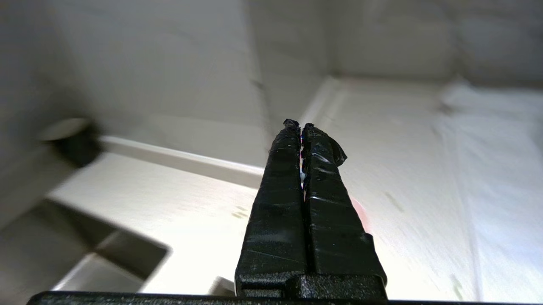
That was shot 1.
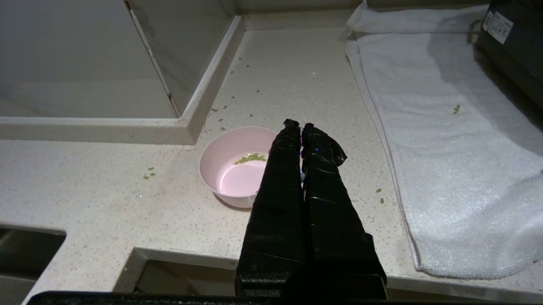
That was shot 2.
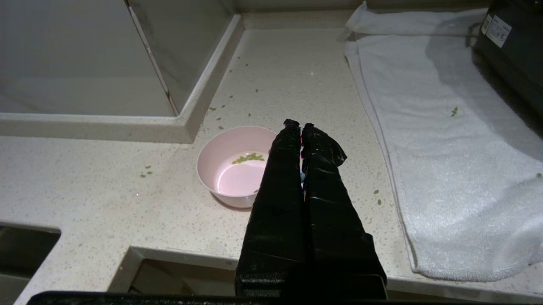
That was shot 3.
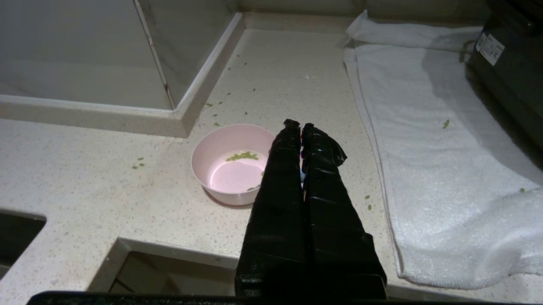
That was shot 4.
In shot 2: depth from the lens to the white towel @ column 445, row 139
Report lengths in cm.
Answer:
About 38.2 centimeters
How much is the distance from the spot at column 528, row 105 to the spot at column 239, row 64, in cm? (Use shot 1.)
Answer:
About 56.1 centimeters
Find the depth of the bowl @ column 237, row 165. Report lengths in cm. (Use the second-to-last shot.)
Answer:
About 36.8 centimeters
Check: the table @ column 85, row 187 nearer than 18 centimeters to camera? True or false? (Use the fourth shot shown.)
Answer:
False
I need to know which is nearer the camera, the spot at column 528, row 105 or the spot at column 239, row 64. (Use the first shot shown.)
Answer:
The spot at column 239, row 64
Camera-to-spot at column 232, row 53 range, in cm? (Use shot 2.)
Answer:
About 57.0 centimeters
